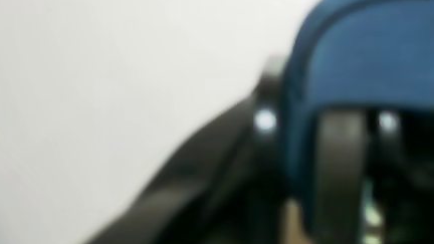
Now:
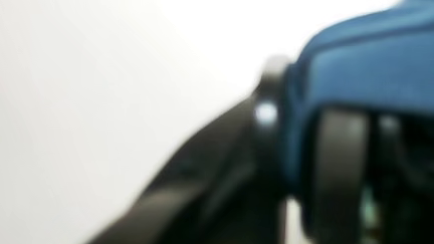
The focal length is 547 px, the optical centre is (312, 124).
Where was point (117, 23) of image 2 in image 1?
out of view
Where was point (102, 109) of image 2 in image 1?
out of view
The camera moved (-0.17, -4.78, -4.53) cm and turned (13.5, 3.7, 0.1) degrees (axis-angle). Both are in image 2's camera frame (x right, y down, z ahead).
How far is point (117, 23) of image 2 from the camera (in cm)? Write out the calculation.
Match in image 1: out of view, so can't triangulate
Depth by eye: about 22.9 cm
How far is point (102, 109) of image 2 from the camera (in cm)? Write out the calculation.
Match in image 1: out of view, so can't triangulate
Depth by eye: about 22.0 cm
